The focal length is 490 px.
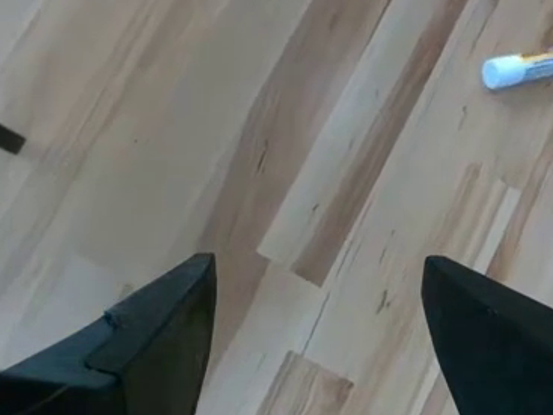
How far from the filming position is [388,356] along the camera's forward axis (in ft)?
0.956

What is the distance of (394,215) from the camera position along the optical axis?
0.297m

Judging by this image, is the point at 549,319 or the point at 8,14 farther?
the point at 8,14

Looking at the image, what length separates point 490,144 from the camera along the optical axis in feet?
1.006

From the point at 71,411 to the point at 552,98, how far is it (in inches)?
13.60

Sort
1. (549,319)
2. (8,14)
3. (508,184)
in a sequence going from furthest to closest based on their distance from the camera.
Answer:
(508,184) > (8,14) > (549,319)

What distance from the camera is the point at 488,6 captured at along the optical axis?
31.3 centimetres

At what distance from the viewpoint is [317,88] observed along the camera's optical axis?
297 millimetres

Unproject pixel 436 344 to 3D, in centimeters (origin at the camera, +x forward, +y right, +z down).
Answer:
(9.9, 3.3, 2.8)

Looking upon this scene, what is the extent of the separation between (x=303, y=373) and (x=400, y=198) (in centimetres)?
11.9

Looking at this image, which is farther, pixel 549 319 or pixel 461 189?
pixel 461 189

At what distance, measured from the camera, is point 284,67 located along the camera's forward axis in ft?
0.968

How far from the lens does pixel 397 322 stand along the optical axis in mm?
293

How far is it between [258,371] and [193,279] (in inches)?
8.21

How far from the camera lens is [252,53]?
293 millimetres

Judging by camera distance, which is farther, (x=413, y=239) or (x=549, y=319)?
(x=413, y=239)

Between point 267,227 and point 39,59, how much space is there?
0.163 meters

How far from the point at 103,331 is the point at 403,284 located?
0.248 meters

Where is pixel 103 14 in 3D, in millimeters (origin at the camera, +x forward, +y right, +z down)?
(285, -102, -114)

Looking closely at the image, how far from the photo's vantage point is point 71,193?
0.277 meters

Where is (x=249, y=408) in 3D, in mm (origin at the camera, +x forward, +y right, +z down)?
(281, -15, 114)

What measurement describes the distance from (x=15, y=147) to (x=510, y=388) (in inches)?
10.85

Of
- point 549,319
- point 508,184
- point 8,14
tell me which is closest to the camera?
point 549,319
